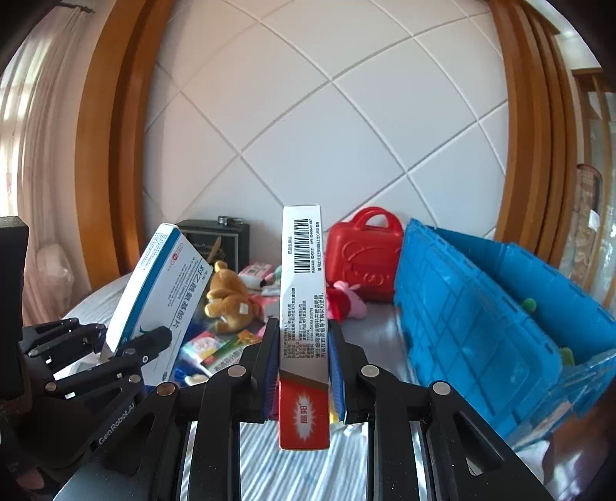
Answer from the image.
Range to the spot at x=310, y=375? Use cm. Maybe 10 cm.
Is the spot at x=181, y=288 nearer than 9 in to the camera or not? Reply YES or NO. YES
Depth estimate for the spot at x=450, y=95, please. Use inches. Maybe 23 in.
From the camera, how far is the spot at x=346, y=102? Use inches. Roughly 26 in from the viewpoint.
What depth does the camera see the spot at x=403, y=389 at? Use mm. I'd say 65 mm.
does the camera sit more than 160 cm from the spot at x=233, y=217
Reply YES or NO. NO
